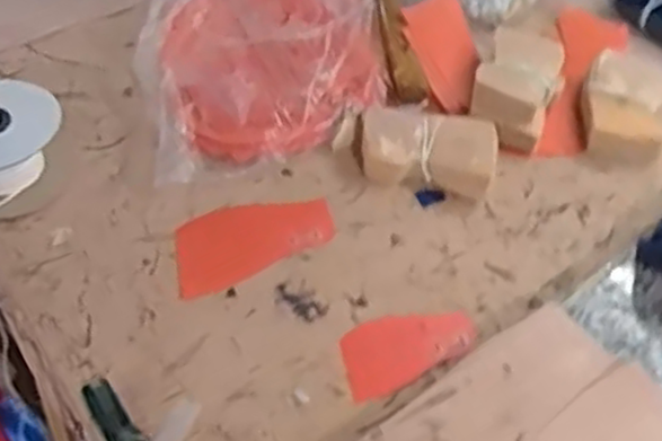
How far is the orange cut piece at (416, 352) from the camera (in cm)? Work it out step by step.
Edges: (344, 368), (475, 329)
Real size ≈ 8.6 cm
Size in pixels = √((475 − 344)² + (368 − 329)²) = 137 px
Focal length ≈ 830 px
Distance from the camera = focal length × real size / size in pixels = 830 × 8.6 / 137 = 52.1 cm
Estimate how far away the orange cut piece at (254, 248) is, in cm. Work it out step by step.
Edges: (176, 270), (331, 214)
Real size ≈ 11.5 cm
Size in pixels = √((331 − 176)² + (270 − 214)²) = 165 px
Distance from the camera = focal length × real size / size in pixels = 830 × 11.5 / 165 = 57.8 cm
